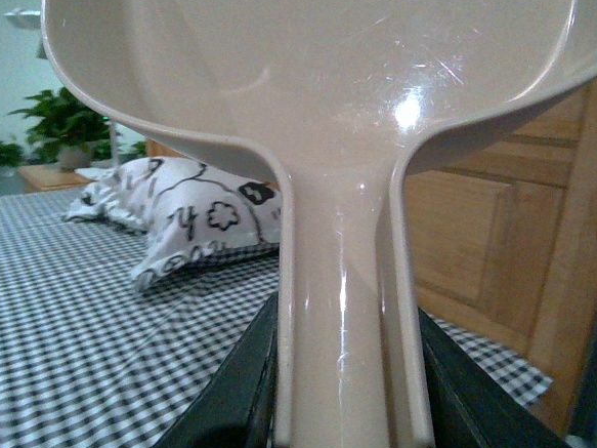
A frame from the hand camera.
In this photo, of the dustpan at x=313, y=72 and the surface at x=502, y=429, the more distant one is the dustpan at x=313, y=72.
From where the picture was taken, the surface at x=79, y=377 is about 20 inches away.
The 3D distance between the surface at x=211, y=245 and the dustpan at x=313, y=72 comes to 26 inches.
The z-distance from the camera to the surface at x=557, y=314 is 23 inches.
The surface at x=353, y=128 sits 6 inches from the camera.
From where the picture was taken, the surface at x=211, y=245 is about 31 inches away.
